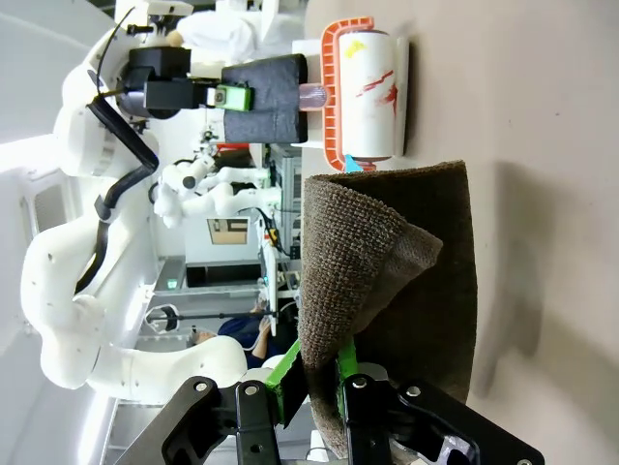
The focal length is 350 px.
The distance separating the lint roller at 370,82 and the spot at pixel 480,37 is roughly 10.0 cm.
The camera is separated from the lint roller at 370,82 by 25.8 cm.
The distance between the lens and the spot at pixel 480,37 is 17.8 cm.
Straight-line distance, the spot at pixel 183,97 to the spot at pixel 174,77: 6.9 cm.
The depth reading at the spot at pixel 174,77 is 36.1 cm.
